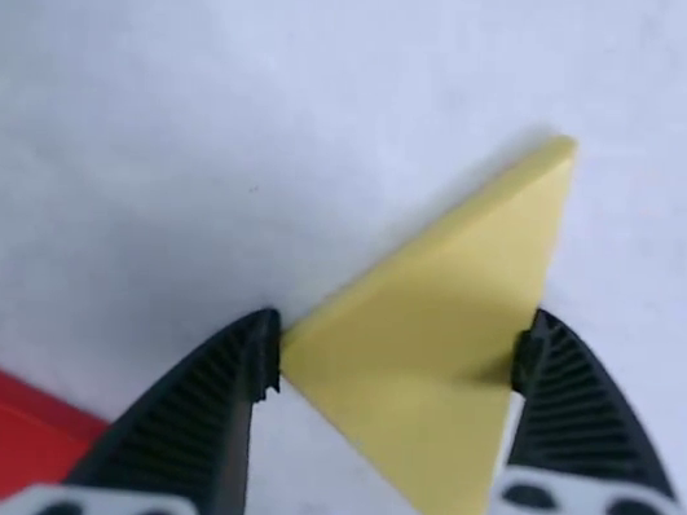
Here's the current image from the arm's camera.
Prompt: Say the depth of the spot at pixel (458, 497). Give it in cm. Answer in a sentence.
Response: The spot at pixel (458, 497) is at a depth of 13.3 centimeters.

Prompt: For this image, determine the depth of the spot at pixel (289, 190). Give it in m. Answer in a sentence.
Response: The depth of the spot at pixel (289, 190) is 0.096 meters.

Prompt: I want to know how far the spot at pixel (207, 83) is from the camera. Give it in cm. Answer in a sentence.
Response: From the lens, the spot at pixel (207, 83) is about 8.8 centimeters away.

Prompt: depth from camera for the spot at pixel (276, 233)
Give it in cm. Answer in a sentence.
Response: The camera sees the spot at pixel (276, 233) at a depth of 9.9 centimeters.

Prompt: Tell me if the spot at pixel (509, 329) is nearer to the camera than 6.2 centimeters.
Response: no

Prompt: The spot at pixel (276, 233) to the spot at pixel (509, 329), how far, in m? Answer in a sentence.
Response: Between the spot at pixel (276, 233) and the spot at pixel (509, 329), the distance is 0.048 meters.

